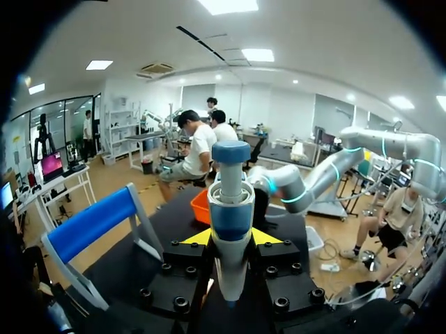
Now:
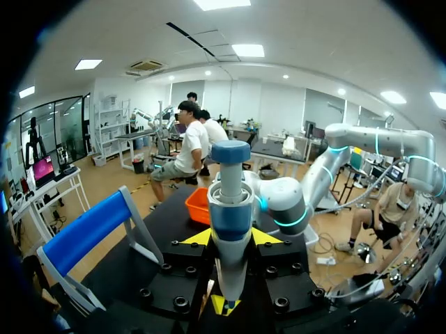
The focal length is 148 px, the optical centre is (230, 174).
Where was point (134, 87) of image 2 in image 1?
[145, 89]
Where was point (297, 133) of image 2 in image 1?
[306, 138]
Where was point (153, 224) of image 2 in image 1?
[158, 223]
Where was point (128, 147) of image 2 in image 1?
[138, 147]
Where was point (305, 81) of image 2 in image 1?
[315, 86]
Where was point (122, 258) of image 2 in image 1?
[125, 254]
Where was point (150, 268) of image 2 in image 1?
[152, 265]
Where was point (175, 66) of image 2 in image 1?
[186, 69]
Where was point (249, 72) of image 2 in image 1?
[259, 77]
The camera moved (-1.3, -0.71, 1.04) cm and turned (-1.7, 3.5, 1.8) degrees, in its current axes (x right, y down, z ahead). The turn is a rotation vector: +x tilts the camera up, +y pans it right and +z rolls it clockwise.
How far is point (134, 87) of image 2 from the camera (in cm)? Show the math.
Match in image 1: (145, 89)
Lens distortion: too large to triangulate
Estimated depth: about 361.7 cm
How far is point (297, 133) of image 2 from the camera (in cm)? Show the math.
Match in image 1: (306, 138)
Lens distortion: too large to triangulate
Estimated depth: about 461.7 cm
